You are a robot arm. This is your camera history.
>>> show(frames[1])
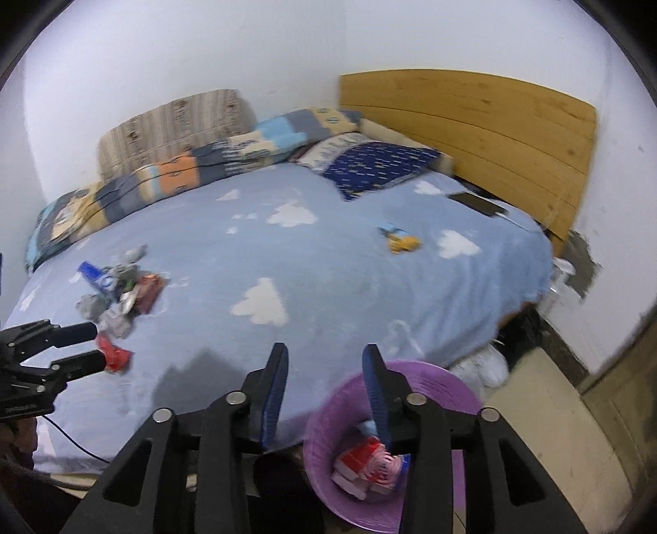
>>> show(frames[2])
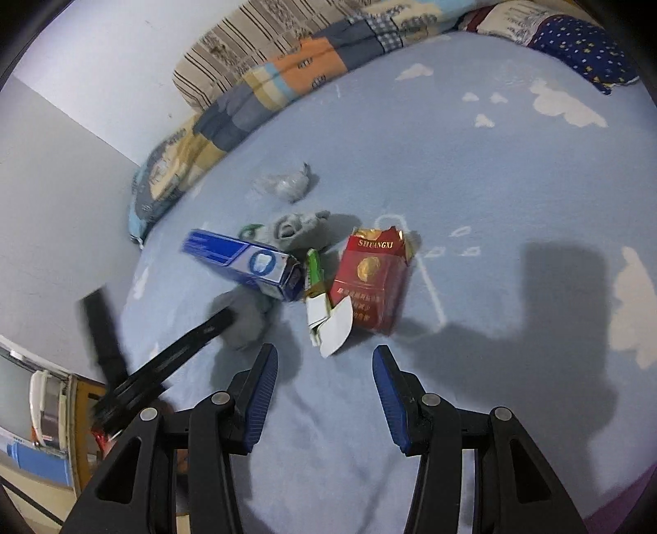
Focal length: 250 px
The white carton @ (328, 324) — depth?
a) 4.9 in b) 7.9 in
b)

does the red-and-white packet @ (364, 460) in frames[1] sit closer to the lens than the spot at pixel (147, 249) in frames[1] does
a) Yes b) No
a)

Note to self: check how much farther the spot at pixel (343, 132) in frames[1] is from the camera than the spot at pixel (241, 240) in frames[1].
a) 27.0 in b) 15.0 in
b)

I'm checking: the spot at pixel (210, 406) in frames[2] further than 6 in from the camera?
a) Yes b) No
b)

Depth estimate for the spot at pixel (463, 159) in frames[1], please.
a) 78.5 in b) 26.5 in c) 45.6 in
b)

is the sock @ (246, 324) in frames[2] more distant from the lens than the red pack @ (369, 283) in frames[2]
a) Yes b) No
a)

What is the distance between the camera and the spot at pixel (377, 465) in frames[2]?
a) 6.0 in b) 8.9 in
a)

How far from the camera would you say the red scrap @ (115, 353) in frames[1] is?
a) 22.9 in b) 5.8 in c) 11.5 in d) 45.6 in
c)

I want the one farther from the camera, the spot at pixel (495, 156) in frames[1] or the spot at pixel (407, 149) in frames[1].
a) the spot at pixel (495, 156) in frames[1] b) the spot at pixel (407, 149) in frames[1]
b)

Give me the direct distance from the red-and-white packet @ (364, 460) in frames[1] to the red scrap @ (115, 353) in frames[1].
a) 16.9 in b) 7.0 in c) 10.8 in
a)

